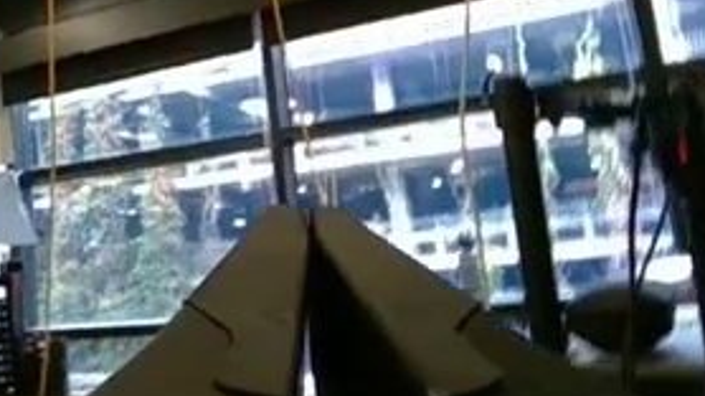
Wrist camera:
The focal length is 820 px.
Query: Give me the range from the camera to the surface at (181,191).
Result: 3.78 m
Query: What distance separates the surface at (366,331) from the surface at (44,39)?
Result: 4.04 m
Query: Would you say the surface at (46,92) lies more than 2.5 m from where the camera is? Return a boolean.
Result: true
